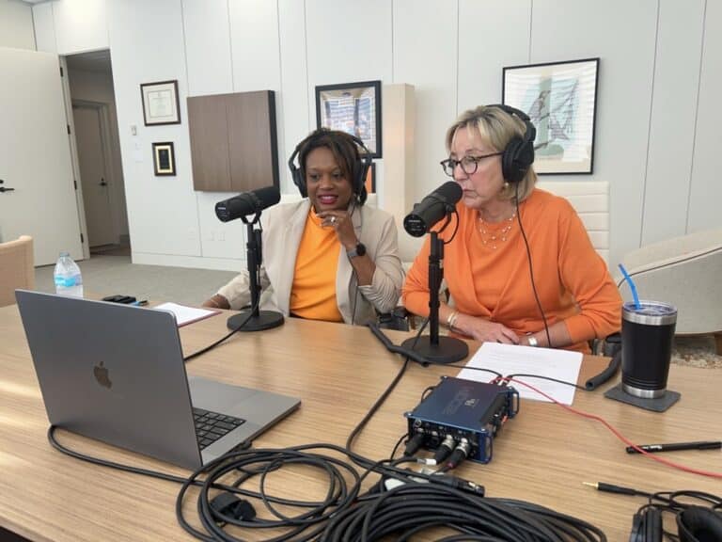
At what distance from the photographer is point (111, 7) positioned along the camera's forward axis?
532 cm

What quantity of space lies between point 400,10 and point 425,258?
3.27 m

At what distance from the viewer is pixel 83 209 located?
6223 mm

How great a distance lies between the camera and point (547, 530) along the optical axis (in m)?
0.56

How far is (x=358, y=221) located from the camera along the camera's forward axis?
1.75 meters

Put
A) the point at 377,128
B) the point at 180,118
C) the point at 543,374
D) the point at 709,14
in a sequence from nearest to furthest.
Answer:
the point at 543,374, the point at 709,14, the point at 377,128, the point at 180,118

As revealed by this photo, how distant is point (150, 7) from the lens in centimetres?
513

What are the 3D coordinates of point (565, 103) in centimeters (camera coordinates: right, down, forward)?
(147, -120, 370)

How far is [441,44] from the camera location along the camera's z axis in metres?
4.05

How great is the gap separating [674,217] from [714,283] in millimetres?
1209

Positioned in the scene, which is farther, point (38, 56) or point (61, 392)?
point (38, 56)

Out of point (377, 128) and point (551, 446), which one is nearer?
point (551, 446)

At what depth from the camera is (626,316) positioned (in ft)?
2.89

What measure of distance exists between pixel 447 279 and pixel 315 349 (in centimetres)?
54

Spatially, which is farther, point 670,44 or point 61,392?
point 670,44

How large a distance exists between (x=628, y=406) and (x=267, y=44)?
465 cm

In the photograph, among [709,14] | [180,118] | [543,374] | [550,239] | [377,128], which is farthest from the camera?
[180,118]

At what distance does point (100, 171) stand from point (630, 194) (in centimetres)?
676

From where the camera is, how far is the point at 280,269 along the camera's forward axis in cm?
170

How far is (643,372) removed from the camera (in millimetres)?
899

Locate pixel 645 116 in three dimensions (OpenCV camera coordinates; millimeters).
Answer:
(1949, -1060, 3541)

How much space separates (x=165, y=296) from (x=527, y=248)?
3.57 m

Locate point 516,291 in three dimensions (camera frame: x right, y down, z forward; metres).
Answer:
(0.44, 0.06, 1.46)
